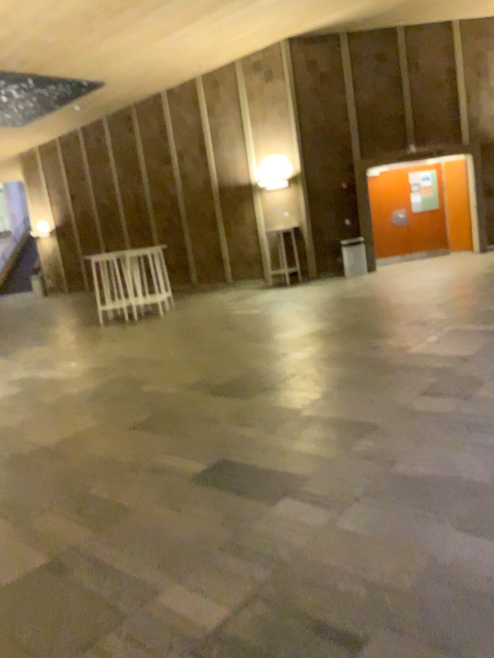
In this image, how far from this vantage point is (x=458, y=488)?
241cm

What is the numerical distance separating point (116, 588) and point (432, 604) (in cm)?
111

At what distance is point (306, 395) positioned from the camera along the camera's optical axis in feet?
13.1

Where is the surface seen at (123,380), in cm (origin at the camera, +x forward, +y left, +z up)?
(493, 109, -52)

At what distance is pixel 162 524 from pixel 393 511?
1.01 metres

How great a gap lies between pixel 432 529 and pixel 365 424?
1191 mm

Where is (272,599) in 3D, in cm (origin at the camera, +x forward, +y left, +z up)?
(184, -9, -92)

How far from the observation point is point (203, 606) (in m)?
1.86

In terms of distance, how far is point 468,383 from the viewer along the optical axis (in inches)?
146

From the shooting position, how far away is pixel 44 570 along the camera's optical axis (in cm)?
224

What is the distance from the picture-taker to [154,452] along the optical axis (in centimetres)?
332

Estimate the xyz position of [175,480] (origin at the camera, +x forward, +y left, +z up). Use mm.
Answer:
(2904, 372, -835)

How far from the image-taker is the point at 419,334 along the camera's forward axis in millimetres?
4984

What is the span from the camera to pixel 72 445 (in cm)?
368

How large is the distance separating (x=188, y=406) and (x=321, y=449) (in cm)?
140

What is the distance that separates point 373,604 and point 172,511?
3.66 ft

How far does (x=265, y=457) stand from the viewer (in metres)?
3.02

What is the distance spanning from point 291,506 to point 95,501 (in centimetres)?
104
